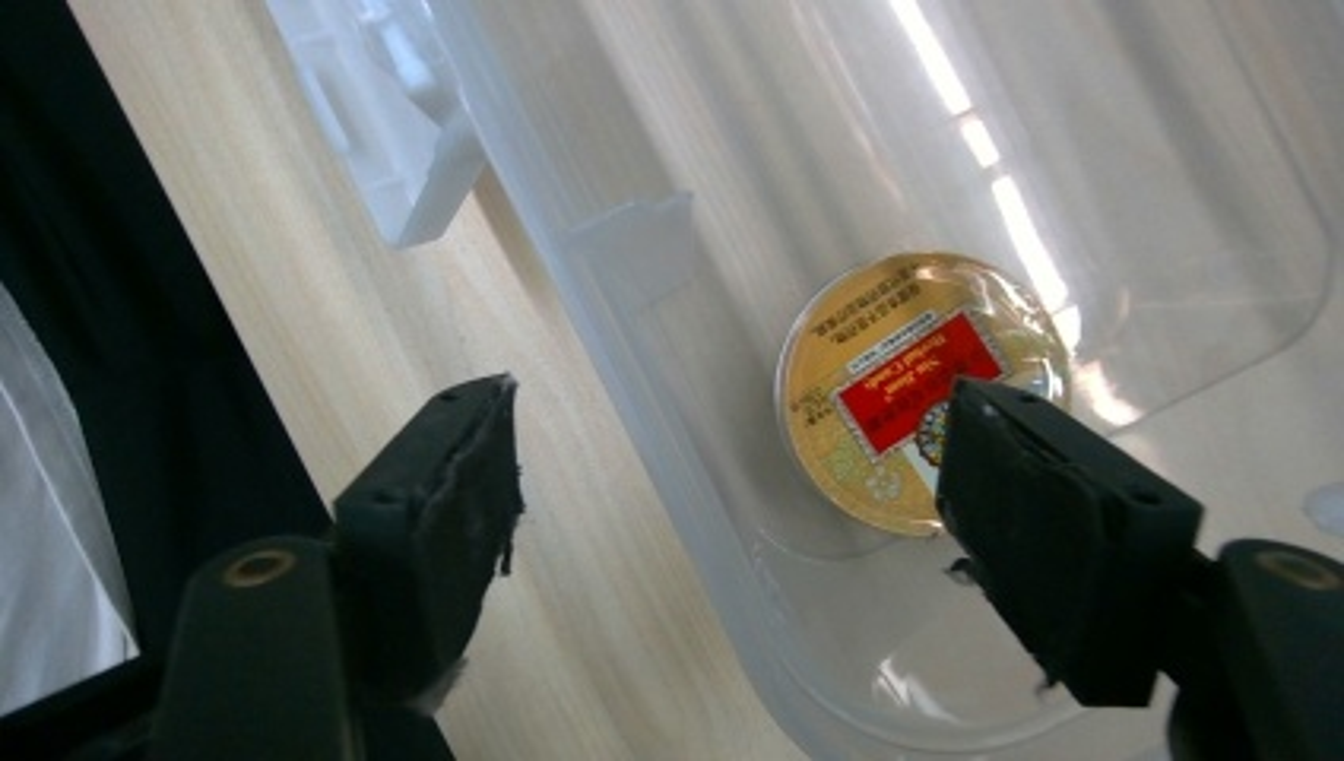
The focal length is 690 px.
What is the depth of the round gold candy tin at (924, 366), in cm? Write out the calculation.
Physical size ≈ 6.7 cm
Opposite edges: (811, 477), (1011, 282)
Apparent size = √((1011 - 811)² + (477 - 282)²) = 279 px
Distance from the camera = focal length × physical size / apparent size = 690 × 6.7 / 279 = 16.6 cm
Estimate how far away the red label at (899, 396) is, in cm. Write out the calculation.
Physical size ≈ 3.6 cm
Opposite edges: (856, 426), (980, 343)
Apparent size = √((980 - 856)² + (426 - 343)²) = 149 px
Distance from the camera = focal length × physical size / apparent size = 690 × 3.6 / 149 = 16.7 cm
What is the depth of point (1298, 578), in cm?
6.1
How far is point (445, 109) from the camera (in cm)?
10.1
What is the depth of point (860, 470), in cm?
16.6
